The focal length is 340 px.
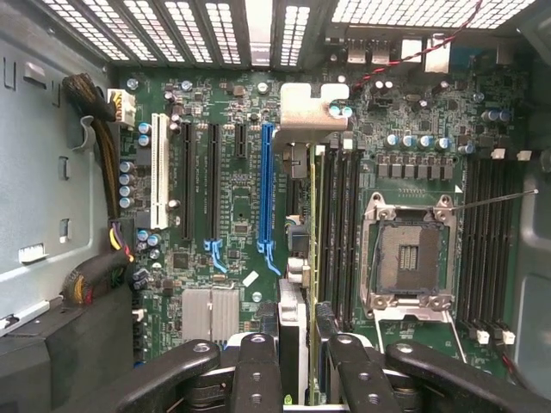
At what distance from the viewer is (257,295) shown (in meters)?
0.27

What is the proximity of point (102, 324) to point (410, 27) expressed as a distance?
278mm

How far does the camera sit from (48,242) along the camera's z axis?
0.637 feet

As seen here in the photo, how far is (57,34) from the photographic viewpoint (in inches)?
7.65

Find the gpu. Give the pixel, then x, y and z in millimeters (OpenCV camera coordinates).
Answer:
(293,325), at (7, 45, 132)

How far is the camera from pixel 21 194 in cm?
17.1

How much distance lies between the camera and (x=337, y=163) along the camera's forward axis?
0.873 ft

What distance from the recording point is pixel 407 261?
0.899ft

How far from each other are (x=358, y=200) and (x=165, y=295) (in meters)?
0.17

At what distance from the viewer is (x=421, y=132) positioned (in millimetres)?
268

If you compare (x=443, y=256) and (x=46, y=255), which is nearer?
(x=46, y=255)

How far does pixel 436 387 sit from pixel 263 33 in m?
0.20

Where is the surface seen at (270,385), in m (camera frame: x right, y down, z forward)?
(-0.001, 0.042, 0.081)

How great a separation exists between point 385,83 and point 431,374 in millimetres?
221

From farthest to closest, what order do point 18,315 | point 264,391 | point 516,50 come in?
point 516,50 > point 18,315 > point 264,391

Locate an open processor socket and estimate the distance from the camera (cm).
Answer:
(409,255), 27.4 cm

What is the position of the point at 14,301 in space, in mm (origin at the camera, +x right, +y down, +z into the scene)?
(-129, 45, 167)

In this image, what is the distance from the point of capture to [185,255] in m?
0.27

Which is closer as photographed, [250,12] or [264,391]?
[264,391]
